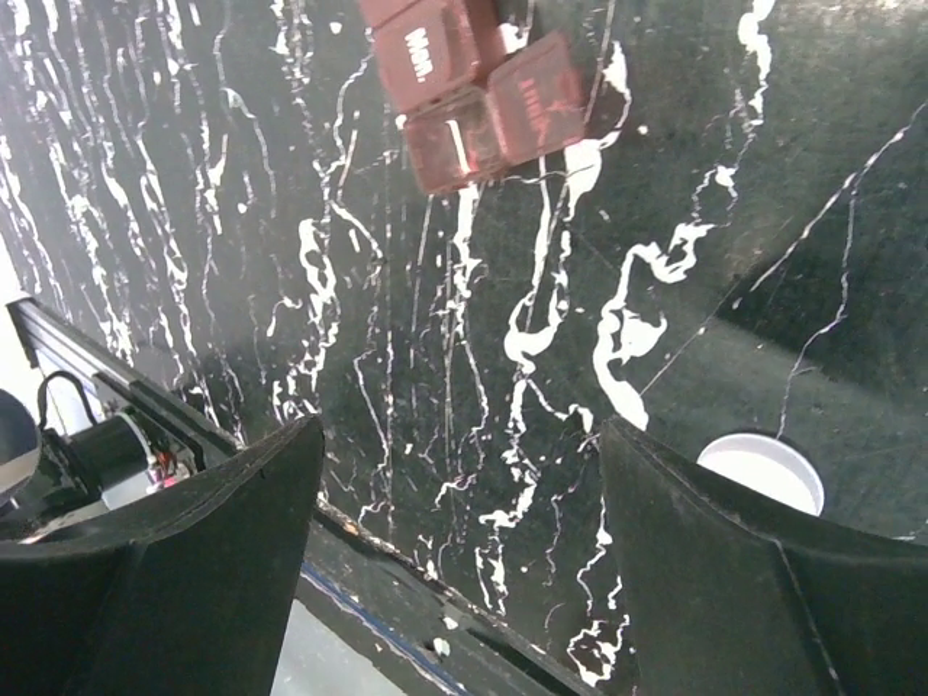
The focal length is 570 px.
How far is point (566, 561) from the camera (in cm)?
26.8
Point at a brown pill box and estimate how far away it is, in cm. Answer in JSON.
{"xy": [537, 97], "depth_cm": 15.7}
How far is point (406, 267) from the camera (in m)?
0.257
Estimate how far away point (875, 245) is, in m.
0.148
